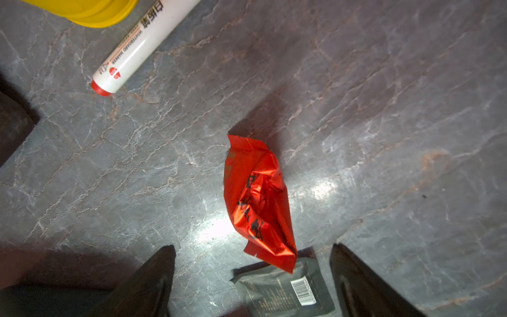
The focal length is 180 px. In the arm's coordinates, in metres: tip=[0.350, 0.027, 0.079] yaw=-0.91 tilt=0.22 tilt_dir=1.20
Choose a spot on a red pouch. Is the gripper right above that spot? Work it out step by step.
Red pouch: at (257, 198)
Going straight down, the gripper lands at: (255, 224)
Gap right in the image ≈ 0.000 m
Gap up in the image ≈ 0.015 m
Image right, in the arm's axes = (cos(yaw), sin(yaw)) = (cos(-0.91), sin(-0.91)) = (0.614, -0.790)
Image up, in the arm's axes = (-sin(yaw), cos(yaw)) = (0.790, 0.614)
Move = gap right × image right + gap up × image up = 0.000 × (0.614, -0.790) + 0.015 × (0.790, 0.614) = (0.012, 0.009) m
Target = tip + move = (0.350, 0.027) + (0.012, 0.009) = (0.362, 0.036) m
Length of the move = √(0.012² + 0.009²) = 0.015 m
Lined up (within 0.02 m)? 0.015 < 0.02, so yes
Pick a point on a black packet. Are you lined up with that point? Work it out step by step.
Black packet: at (285, 291)
Going straight down, the gripper lands at: (255, 224)
Gap right in the image ≈ 0.028 m
Gap up in the image ≈ -0.103 m
Image right, in the arm's axes = (cos(yaw), sin(yaw)) = (cos(-0.91), sin(-0.91)) = (0.614, -0.790)
Image up, in the arm's axes = (-sin(yaw), cos(yaw)) = (0.790, 0.614)
Move = gap right × image right + gap up × image up = 0.028 × (0.614, -0.790) + (-0.103) × (0.790, 0.614) = (-0.064, -0.085) m
Target = tip + move = (0.350, 0.027) + (-0.064, -0.085) = (0.286, -0.058) m
Length of the move = √((-0.064)² + (-0.085)²) = 0.106 m
Lined up (within 0.02 m)? 0.106 ≥ 0.02, so no
